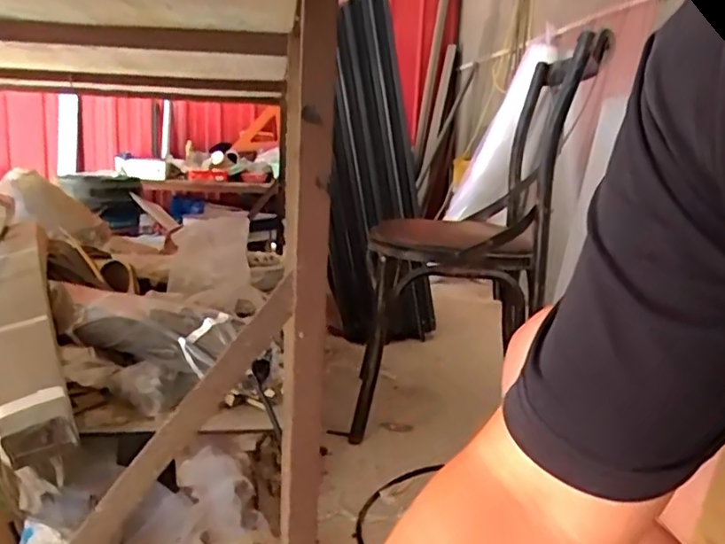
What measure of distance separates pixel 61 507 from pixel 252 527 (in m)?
0.281

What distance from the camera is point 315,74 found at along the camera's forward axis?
522 millimetres

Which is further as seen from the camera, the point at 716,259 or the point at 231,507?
the point at 231,507

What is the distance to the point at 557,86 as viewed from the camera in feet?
5.404

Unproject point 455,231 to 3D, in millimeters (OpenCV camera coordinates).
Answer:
(249, -108, 1678)

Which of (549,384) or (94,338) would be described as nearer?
(549,384)

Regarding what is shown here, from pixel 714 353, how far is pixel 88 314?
102.6 cm

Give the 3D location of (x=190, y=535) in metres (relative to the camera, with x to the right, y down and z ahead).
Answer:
(-0.241, 0.368, 0.872)

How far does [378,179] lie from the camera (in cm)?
201.0

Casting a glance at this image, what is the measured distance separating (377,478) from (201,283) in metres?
0.594

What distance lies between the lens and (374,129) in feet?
6.481

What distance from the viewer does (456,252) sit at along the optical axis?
1277mm

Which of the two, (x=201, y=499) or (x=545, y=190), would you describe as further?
(x=545, y=190)

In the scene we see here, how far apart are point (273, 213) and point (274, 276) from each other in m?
1.073

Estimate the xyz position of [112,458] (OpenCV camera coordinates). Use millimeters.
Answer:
(-382, 284, 952)

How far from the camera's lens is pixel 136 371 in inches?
39.26

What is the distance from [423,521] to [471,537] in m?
0.029

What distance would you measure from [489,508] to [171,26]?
114.0 centimetres

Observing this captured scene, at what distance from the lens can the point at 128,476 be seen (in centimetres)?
55.7

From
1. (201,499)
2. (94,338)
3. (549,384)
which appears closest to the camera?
(549,384)

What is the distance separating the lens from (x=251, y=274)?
1.612 meters

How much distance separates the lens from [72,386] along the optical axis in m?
0.990

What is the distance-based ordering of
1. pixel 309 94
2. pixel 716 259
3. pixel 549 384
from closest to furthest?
pixel 716 259 < pixel 549 384 < pixel 309 94
